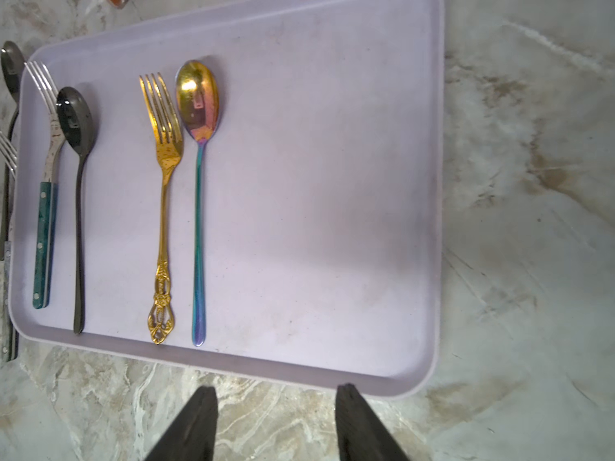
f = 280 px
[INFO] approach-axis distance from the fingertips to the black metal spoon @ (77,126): 7.9 in.
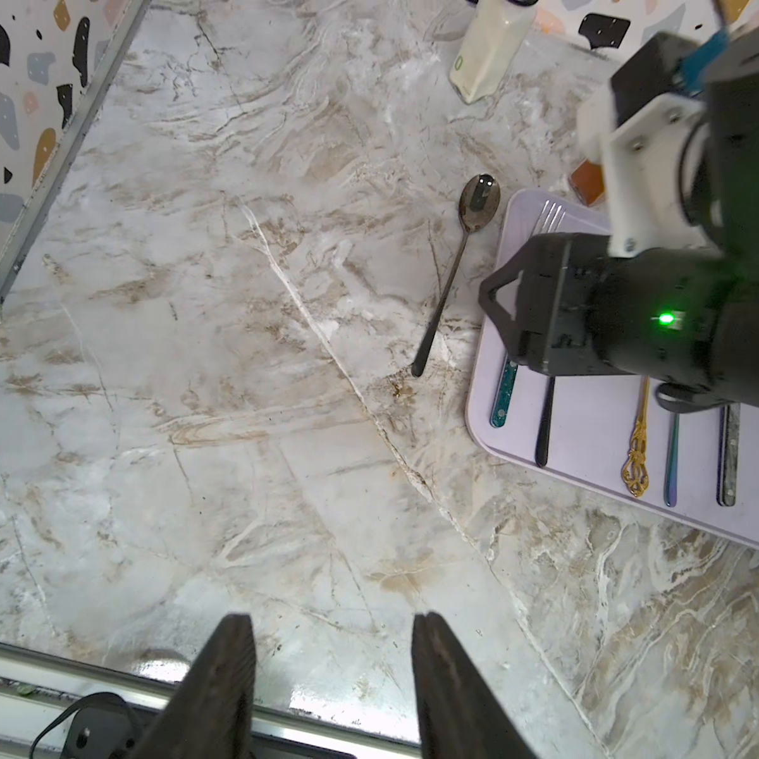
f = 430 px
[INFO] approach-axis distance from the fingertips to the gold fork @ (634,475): 9.8 in.
